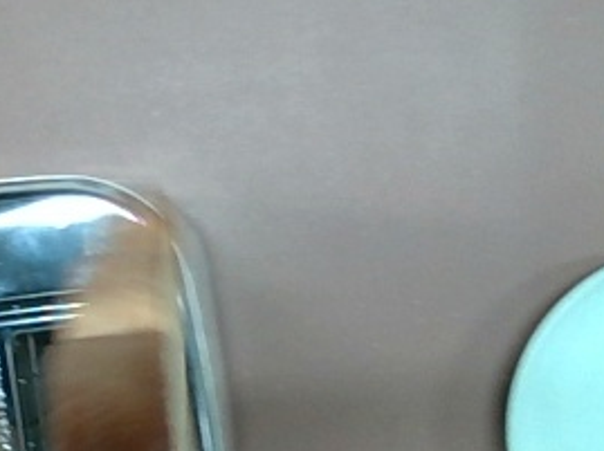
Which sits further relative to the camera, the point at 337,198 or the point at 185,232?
the point at 337,198

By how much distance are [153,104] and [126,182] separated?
4.6 centimetres

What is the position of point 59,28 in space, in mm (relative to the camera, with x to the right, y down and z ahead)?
(-137, -111, 484)

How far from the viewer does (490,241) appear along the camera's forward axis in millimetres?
503

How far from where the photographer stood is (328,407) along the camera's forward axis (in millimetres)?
497

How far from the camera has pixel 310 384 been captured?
0.496 meters

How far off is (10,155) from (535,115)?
0.293m

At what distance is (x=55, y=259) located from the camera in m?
0.303

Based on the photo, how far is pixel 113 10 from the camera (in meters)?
0.486

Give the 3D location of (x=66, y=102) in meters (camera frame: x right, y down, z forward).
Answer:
(-0.134, -0.070, 0.484)

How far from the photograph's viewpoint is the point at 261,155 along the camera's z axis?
49.3cm

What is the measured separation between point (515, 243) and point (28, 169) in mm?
276

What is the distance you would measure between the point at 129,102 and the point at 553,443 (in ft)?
0.995

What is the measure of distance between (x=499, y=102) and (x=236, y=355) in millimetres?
201

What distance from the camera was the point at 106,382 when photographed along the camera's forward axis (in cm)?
13.7

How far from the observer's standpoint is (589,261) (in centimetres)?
50.8

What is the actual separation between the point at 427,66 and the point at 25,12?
22.6 centimetres

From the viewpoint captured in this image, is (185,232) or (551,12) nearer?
(185,232)

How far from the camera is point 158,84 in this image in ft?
1.602

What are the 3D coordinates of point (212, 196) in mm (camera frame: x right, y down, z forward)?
(-52, -16, 491)
